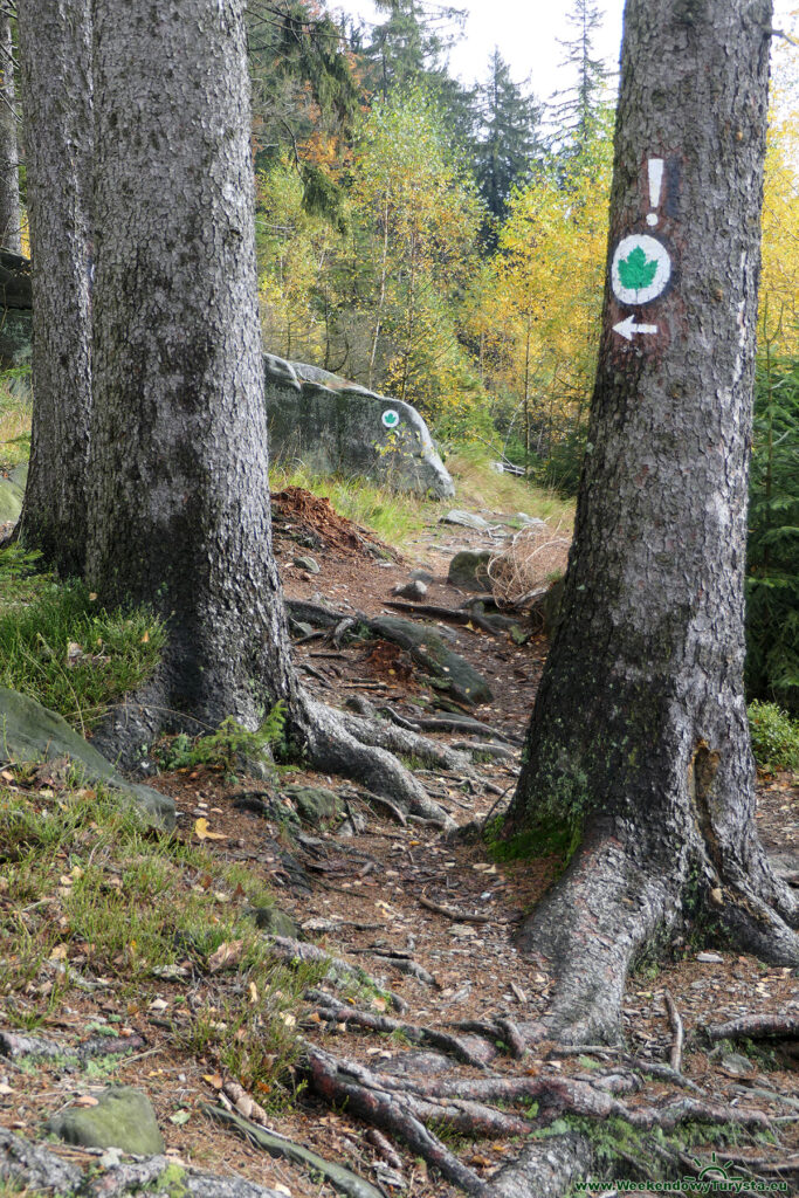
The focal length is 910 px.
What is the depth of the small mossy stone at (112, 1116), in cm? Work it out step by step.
Endpoints: (46, 1124), (163, 1142)
Real size: about 24.8 cm
Size in the image = sqrt((163 - 46)^2 + (1142 - 1124)^2) = 118 px
Distance from the camera = focal length * real size / size in the image = 910 * 24.8 / 118 = 191.3 cm
